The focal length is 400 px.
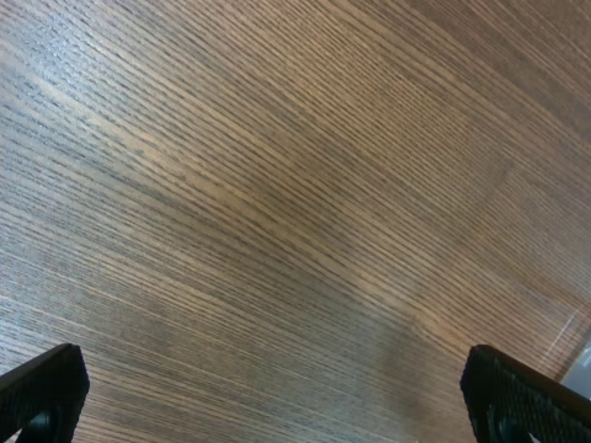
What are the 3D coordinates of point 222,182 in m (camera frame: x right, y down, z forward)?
(-0.031, -0.016, 0.167)

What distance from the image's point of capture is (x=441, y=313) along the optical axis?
208 millimetres

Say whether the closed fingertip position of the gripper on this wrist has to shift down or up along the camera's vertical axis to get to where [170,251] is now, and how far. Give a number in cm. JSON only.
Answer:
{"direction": "up", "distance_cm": 2.1}

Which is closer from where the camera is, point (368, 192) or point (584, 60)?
point (368, 192)

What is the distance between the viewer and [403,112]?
18.5 cm

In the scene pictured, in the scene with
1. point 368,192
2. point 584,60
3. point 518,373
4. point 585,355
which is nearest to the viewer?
point 518,373

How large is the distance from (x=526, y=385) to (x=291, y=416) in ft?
0.47

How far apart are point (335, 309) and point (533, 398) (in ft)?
0.40

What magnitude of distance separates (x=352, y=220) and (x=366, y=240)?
0.01m

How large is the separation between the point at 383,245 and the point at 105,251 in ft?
0.41

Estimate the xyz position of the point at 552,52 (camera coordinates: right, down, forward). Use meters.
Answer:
(0.128, -0.084, 0.203)

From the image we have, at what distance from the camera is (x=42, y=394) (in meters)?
0.08

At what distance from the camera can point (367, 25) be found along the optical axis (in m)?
0.17

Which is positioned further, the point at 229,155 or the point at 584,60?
the point at 584,60

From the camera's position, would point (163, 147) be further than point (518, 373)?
Yes

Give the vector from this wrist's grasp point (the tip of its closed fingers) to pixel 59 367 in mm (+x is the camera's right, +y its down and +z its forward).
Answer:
(-45, -3, -13)

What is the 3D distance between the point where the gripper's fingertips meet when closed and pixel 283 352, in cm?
9.6

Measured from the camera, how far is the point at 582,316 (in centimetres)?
23.7

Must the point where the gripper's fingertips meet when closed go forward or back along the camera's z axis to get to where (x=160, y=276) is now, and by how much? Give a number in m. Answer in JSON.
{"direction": "forward", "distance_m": 0.070}

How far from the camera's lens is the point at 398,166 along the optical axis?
0.19 meters

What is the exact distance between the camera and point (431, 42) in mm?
184

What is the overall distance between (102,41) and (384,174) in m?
0.13

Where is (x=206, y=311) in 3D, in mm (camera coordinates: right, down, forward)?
(-39, 40, 173)

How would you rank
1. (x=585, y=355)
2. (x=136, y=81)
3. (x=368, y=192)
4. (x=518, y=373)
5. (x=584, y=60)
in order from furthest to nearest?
(x=585, y=355) > (x=584, y=60) > (x=368, y=192) > (x=136, y=81) > (x=518, y=373)

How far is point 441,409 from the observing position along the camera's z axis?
21.8cm

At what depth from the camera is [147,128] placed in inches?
6.11
